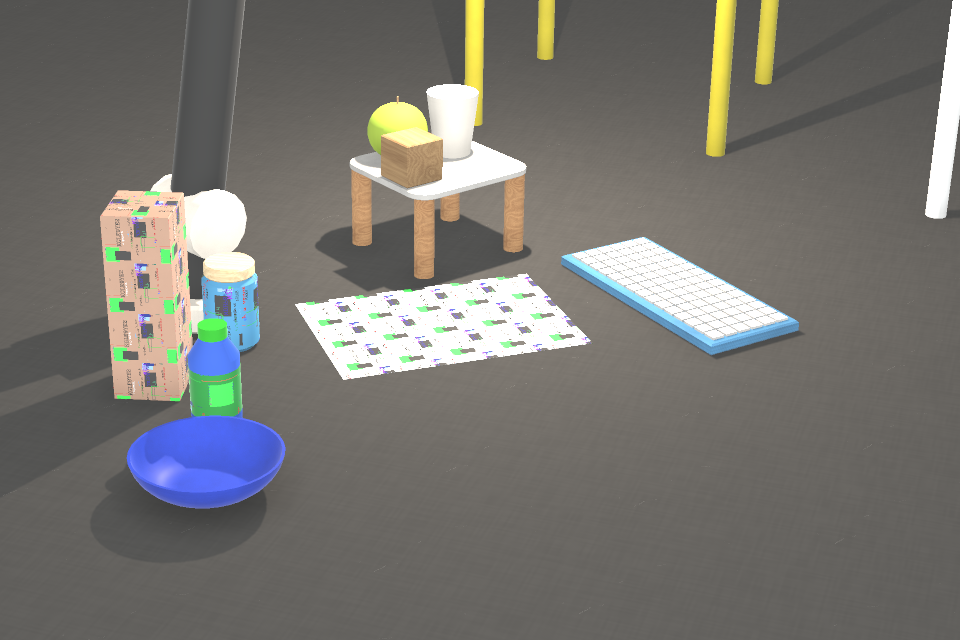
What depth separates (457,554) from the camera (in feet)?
5.345

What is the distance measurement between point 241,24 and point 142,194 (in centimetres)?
23.8

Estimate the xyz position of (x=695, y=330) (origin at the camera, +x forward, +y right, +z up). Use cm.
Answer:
(204.2, 24.8, -1.2)

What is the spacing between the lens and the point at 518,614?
154.3 cm

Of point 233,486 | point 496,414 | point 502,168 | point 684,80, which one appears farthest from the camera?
point 684,80

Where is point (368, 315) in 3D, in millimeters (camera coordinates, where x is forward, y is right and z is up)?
(2098, -132, 5)

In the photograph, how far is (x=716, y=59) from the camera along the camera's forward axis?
2565 mm

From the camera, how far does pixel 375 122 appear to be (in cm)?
222.7

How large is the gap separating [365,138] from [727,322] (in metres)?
0.817

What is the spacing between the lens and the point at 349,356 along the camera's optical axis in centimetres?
199.8

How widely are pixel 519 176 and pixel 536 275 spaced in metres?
0.128

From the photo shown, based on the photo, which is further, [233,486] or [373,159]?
[373,159]

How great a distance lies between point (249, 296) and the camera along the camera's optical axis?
6.490 feet

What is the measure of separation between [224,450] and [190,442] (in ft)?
0.114

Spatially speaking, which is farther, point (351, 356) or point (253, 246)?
point (253, 246)

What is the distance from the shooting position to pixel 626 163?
2.590 metres

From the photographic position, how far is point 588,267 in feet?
7.229
